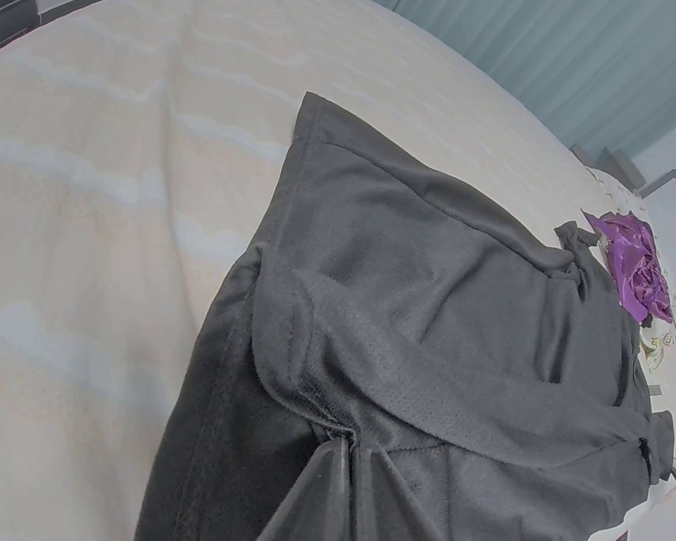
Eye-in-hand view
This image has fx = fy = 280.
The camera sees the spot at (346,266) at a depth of 13.0 cm.
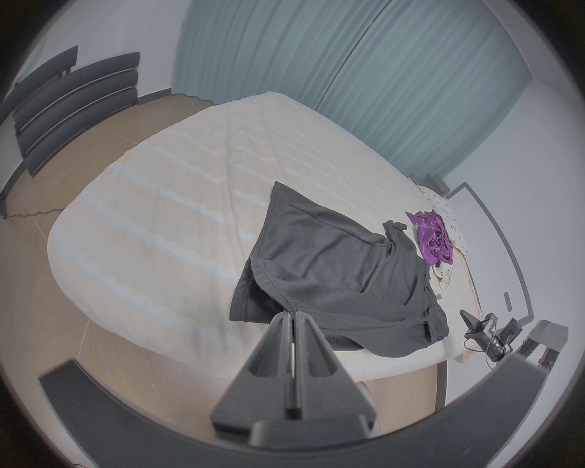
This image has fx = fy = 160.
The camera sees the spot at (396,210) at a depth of 60.4 cm.
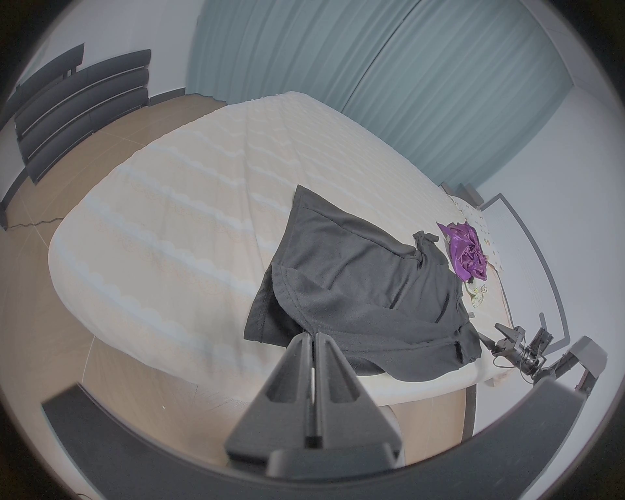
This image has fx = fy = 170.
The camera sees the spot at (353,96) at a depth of 106.7 cm.
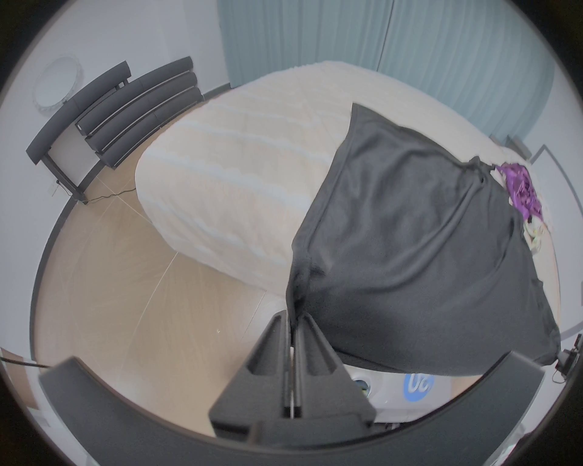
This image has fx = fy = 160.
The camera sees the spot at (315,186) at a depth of 16.4 cm.
